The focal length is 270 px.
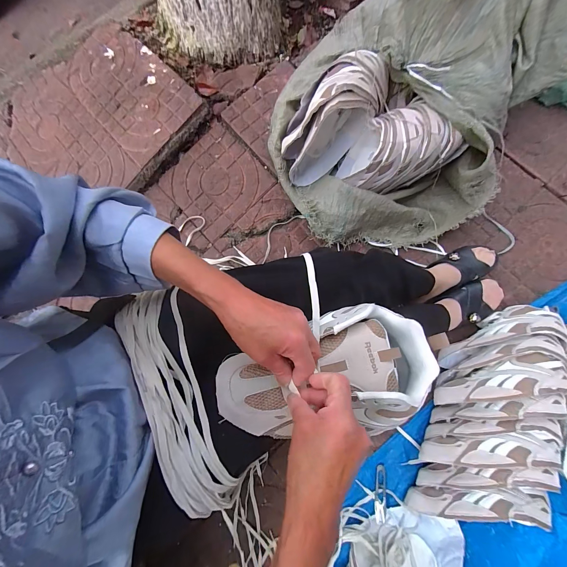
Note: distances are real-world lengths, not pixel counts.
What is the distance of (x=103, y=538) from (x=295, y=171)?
0.718m

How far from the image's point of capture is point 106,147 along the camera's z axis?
78.9 centimetres

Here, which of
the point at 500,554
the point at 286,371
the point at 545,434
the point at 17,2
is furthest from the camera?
the point at 17,2

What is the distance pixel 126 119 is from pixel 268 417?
879 mm

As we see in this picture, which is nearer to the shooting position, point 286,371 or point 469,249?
point 286,371

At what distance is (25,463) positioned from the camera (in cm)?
20.8

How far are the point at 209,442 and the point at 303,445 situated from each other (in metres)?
0.162

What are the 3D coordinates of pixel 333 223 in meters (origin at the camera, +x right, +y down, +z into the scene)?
(0.122, -0.148, 0.676)

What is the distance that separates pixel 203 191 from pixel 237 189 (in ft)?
0.316

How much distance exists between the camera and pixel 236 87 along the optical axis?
2.529ft

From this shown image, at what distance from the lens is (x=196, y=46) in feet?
2.600

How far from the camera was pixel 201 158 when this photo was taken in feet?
2.583

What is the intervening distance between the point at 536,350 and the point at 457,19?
0.728m

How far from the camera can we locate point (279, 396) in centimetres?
30.6

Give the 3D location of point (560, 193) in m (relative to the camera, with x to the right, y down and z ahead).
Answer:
(0.738, -0.240, 0.732)

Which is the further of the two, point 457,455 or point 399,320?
point 457,455

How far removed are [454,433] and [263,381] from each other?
481 millimetres

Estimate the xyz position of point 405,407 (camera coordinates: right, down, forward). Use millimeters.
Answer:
(122, 124, 276)

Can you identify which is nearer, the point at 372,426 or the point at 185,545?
the point at 372,426

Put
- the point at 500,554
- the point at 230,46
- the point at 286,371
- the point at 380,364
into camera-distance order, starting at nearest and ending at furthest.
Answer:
the point at 286,371, the point at 380,364, the point at 500,554, the point at 230,46

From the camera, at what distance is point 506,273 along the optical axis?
69.5 centimetres

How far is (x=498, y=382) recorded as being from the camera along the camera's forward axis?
530 mm

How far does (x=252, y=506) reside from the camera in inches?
24.95
